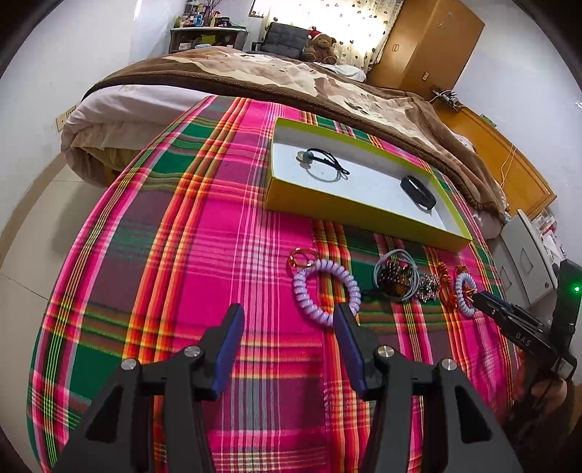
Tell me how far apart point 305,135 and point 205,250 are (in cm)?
21.3

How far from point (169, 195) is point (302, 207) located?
118 millimetres

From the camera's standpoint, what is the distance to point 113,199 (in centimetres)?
14.9

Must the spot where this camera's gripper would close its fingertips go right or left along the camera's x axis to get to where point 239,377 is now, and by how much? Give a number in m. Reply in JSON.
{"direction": "left", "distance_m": 0.028}

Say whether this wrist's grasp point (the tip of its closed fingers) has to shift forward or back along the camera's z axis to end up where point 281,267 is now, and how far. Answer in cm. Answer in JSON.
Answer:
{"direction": "forward", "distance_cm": 3.3}

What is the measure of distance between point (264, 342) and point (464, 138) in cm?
183.4

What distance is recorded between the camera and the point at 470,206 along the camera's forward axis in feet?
2.016

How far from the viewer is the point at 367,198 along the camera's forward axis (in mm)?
250

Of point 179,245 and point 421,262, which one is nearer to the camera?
point 179,245

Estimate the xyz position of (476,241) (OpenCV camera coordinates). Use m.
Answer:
(0.349, -0.017, 0.303)

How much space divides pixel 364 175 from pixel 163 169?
24.9cm

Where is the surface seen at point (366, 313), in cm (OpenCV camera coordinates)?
(6.1, 4.9, 16.1)

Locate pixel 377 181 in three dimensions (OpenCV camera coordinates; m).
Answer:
(0.127, -0.097, 0.286)

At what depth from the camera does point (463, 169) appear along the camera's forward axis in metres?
0.715

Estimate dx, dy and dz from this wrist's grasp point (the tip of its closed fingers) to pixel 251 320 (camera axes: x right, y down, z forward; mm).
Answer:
(-22, 9, 5)

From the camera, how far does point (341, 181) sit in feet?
0.825

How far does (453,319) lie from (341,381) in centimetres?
15.5

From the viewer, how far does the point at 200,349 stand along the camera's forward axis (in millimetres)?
76

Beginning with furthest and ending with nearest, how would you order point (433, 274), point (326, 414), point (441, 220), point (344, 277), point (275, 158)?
point (441, 220)
point (275, 158)
point (433, 274)
point (344, 277)
point (326, 414)

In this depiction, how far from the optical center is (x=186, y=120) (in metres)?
0.249

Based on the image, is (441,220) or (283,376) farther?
(441,220)

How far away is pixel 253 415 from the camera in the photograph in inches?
3.97

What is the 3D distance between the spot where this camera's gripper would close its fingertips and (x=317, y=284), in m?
0.042

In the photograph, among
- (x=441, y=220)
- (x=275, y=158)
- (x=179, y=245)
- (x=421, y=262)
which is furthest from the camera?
(x=441, y=220)

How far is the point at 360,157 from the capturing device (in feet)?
0.980

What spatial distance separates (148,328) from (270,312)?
8.0cm

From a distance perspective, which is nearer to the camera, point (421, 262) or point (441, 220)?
point (421, 262)
